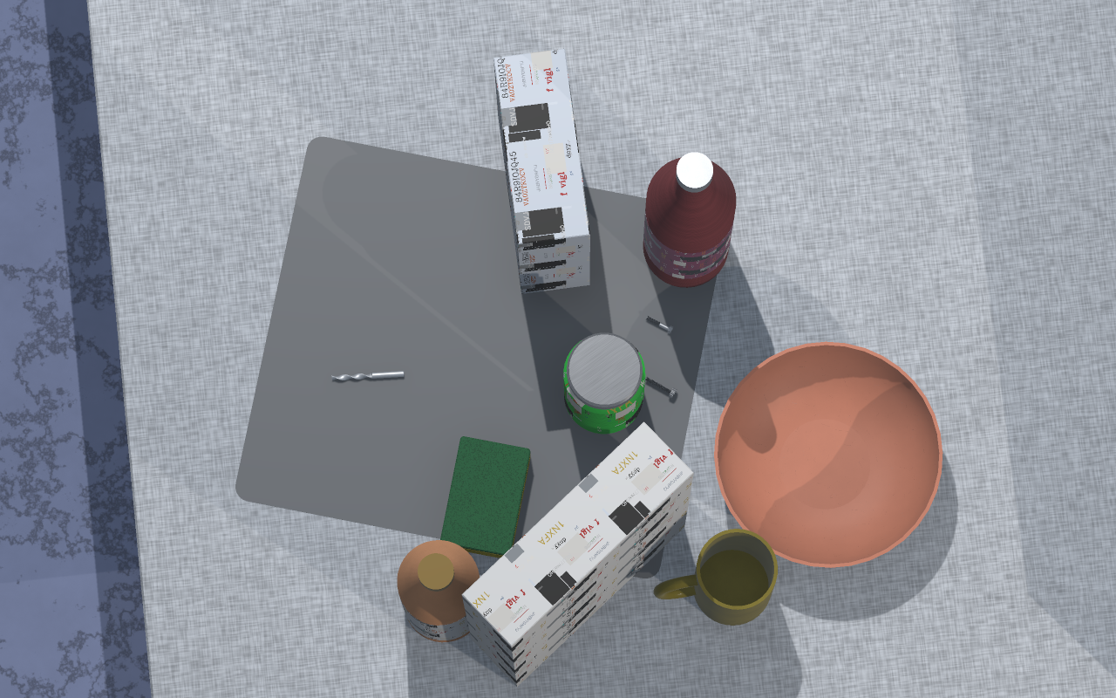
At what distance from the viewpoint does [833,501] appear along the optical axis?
3755mm

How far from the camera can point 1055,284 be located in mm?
3793

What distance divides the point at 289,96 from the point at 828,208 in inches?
19.27

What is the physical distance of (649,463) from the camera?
11.317 feet

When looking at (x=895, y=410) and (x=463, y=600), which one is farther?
(x=895, y=410)

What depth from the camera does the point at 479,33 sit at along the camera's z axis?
3837mm

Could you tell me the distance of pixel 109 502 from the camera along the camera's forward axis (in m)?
4.45

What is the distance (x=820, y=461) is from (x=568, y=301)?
0.26m

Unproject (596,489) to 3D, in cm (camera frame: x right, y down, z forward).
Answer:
(3.1, 11.3, 344.6)

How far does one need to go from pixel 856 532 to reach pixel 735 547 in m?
0.11

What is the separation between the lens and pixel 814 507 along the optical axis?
375.4 centimetres

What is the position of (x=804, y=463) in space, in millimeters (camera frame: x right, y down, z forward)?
(215, 100, 3761)

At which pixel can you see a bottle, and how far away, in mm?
[437, 589], 3535 mm

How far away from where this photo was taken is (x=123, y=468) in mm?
4455

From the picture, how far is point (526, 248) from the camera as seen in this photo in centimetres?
360.2

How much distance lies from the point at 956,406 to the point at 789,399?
0.15m

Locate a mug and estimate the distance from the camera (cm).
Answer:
[728,578], 374.3 cm

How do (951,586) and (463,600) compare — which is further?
(951,586)
